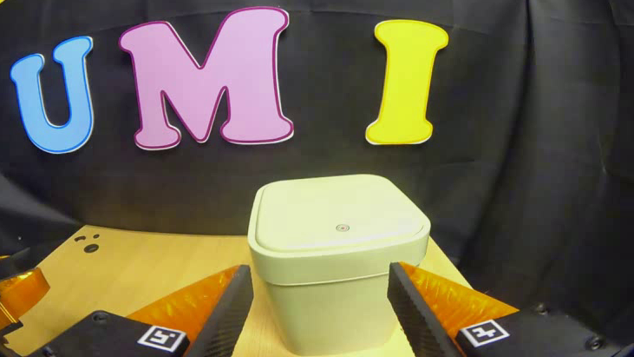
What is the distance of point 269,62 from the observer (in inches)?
18.52

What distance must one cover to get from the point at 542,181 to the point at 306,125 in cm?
60.2

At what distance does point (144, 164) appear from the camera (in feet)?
1.85

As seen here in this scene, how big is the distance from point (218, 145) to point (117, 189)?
1.149 ft

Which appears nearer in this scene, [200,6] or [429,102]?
[200,6]

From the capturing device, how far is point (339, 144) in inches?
23.03

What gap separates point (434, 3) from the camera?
0.43 meters

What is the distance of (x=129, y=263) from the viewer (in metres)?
0.60

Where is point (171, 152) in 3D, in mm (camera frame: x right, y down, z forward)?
(-320, -58, 554)

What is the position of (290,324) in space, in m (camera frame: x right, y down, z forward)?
(-0.032, 0.208, 0.306)

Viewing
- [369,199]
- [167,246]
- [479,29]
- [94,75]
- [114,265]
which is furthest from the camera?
[167,246]

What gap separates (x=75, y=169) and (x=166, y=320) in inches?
29.34

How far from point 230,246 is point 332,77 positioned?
1.791 feet

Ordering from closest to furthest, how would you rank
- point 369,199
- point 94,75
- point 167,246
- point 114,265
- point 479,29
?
point 369,199 → point 94,75 → point 479,29 → point 114,265 → point 167,246

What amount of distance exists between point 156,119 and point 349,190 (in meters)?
0.42

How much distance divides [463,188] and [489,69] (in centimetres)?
36.3

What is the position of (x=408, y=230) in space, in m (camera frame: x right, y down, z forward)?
(0.094, 0.063, 0.278)

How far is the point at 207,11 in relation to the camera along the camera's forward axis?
0.40m

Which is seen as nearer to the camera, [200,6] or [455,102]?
[200,6]

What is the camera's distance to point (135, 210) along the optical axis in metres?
0.67

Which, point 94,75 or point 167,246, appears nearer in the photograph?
point 94,75

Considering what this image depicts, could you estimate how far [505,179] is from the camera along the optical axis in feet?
2.11

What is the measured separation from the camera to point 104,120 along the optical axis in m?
0.48
